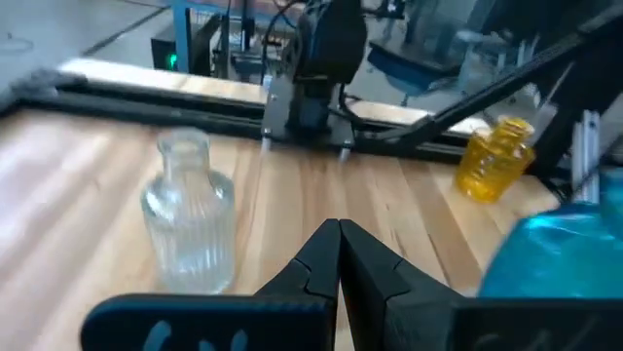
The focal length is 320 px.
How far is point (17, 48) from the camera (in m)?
2.488
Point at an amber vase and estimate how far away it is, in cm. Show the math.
Position in the image: (496, 159)
Edges: (465, 194), (523, 120)
Apparent size = sqrt((523 - 465)**2 + (194 - 120)**2) = 94 px
Actual size ~ 11.1 cm
Depth = focal length * actual size / apparent size = 320 * 11.1 / 94 = 37.8 cm
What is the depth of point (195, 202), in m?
0.199
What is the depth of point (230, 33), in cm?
242.4
